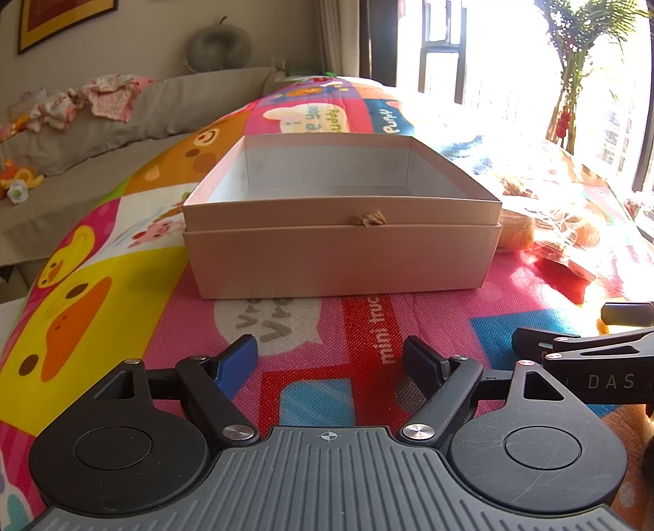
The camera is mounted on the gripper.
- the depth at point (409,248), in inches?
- Roughly 7.0 in.
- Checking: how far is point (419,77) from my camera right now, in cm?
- The camera is 296.7 cm from point (419,77).
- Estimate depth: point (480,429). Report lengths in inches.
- Maybe 2.1 in.
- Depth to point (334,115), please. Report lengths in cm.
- About 44.4 cm from the camera.
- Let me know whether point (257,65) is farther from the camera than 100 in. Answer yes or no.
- No.
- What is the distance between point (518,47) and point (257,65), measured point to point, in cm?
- About 212.0 cm, straight-line.
